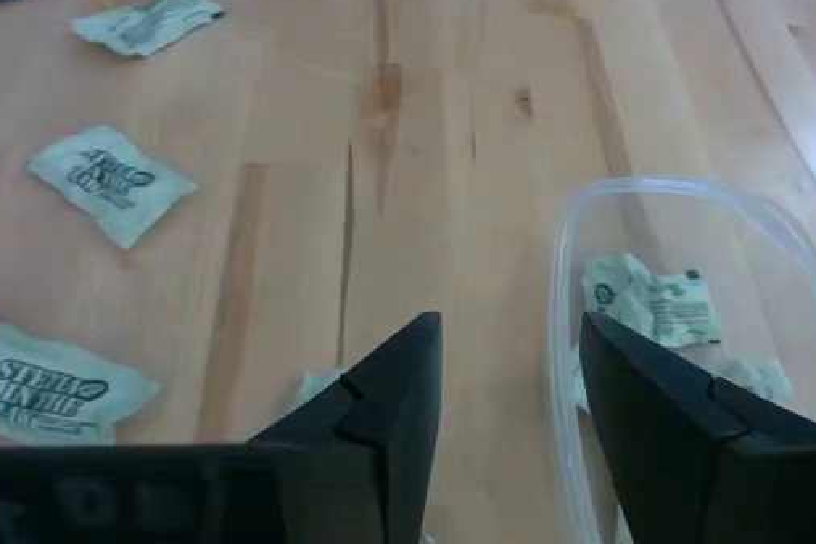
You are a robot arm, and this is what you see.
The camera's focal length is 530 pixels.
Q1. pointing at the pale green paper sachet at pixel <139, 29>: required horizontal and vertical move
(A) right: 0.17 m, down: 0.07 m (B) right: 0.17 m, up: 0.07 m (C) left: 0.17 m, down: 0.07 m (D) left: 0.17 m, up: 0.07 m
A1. (D) left: 0.17 m, up: 0.07 m

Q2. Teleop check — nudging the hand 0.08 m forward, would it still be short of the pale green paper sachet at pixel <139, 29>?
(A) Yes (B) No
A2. (A) Yes

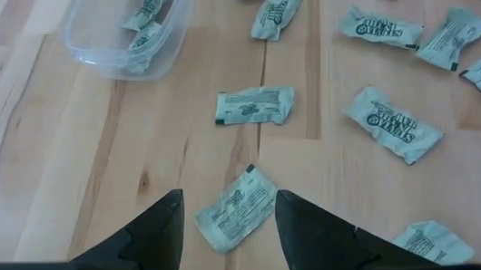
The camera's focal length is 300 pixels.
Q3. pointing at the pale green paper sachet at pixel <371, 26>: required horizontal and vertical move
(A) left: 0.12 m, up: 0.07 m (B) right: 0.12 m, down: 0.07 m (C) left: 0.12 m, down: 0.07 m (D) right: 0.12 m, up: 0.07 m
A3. (D) right: 0.12 m, up: 0.07 m

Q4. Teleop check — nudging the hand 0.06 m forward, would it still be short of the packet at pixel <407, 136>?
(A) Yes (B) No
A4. (A) Yes

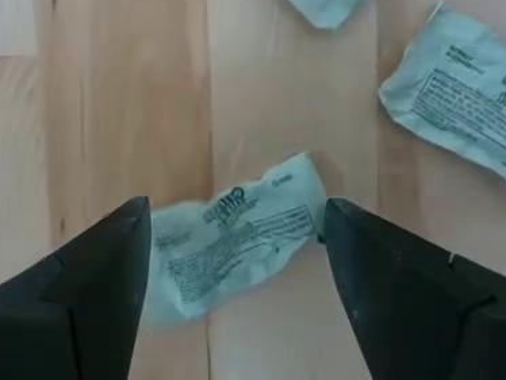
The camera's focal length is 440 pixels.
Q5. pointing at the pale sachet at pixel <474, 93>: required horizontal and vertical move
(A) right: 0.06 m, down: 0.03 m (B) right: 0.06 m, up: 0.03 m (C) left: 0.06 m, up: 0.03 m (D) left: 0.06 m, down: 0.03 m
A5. (B) right: 0.06 m, up: 0.03 m

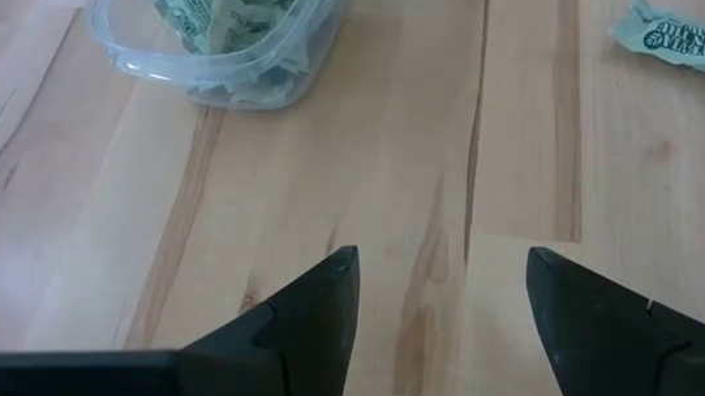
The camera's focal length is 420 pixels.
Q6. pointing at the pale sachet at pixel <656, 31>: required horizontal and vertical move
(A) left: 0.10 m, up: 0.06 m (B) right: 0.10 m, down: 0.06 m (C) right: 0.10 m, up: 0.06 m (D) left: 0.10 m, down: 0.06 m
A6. (C) right: 0.10 m, up: 0.06 m

